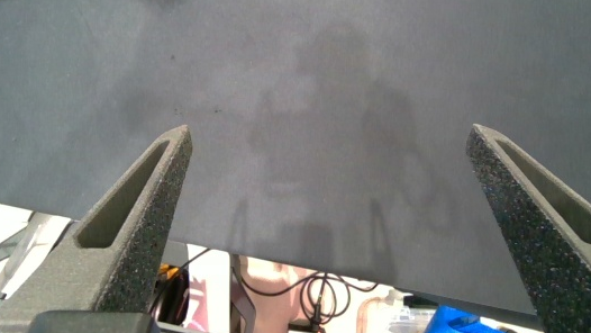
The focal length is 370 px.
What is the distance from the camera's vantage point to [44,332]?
6.2cm

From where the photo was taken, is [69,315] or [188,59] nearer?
[69,315]

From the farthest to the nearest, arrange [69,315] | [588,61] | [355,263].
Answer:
[588,61] → [355,263] → [69,315]

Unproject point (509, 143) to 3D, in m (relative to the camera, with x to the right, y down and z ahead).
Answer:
(0.065, -0.007, 0.110)

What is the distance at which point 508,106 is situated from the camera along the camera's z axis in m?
0.295

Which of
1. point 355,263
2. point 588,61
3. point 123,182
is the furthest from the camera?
point 588,61

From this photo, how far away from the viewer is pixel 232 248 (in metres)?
0.279

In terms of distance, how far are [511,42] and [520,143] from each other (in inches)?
3.62

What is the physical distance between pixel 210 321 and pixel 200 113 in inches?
25.90

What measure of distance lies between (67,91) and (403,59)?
10.85 inches

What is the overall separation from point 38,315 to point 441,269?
0.888ft

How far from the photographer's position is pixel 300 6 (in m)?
0.303

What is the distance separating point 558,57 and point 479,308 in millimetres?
220

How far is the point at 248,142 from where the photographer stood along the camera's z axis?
288 millimetres

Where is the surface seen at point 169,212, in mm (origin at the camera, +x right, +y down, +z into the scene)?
(-37, 13, 108)

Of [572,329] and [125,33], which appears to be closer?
[572,329]

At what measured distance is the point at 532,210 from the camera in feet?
0.296

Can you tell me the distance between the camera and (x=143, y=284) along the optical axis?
0.291 ft

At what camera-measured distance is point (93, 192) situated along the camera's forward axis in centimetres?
28.3

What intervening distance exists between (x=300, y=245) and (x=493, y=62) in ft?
0.719

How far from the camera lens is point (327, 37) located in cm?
30.0

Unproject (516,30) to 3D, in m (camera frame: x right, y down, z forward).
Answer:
(0.187, -0.115, 0.303)

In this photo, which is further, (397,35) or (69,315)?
(397,35)
